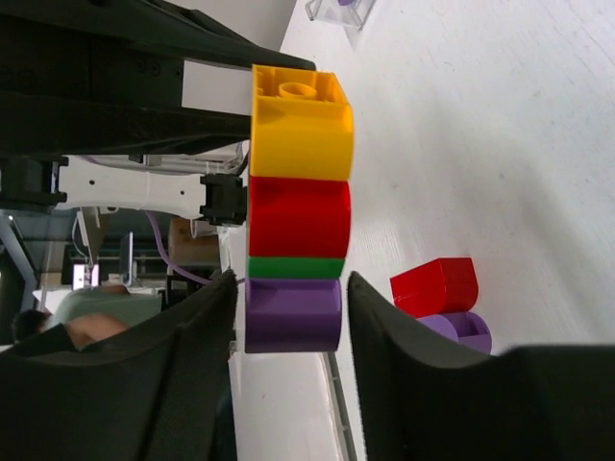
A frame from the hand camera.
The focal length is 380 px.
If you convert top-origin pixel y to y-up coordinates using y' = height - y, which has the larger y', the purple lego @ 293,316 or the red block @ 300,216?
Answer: the red block
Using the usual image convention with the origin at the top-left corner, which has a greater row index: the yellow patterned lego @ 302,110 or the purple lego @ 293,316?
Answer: the purple lego
